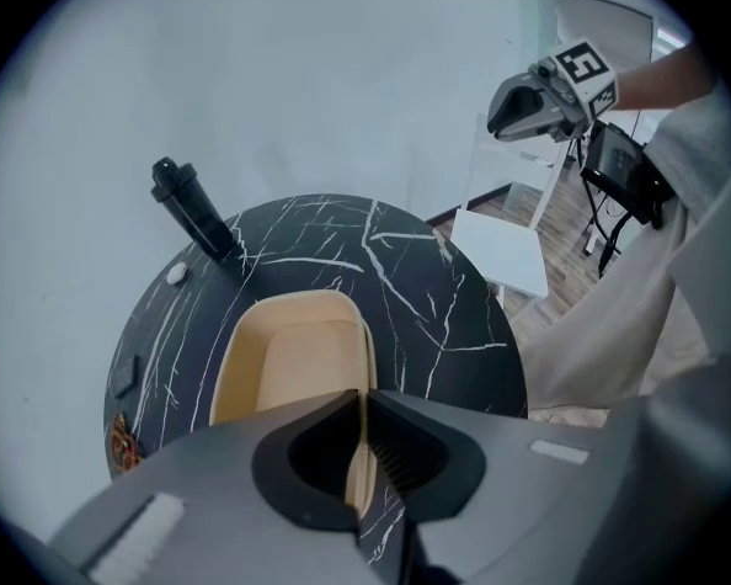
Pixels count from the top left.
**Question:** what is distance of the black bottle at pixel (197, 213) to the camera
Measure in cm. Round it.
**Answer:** That's 26 centimetres.

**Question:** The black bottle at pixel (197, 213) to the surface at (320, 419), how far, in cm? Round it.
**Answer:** Close to 40 centimetres.

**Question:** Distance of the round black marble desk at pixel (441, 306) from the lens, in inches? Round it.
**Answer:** Its depth is about 8 inches.

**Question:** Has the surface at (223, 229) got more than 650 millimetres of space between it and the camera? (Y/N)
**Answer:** N

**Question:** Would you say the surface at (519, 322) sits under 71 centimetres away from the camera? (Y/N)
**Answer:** N

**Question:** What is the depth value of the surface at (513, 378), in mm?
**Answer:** Approximately 151 millimetres.

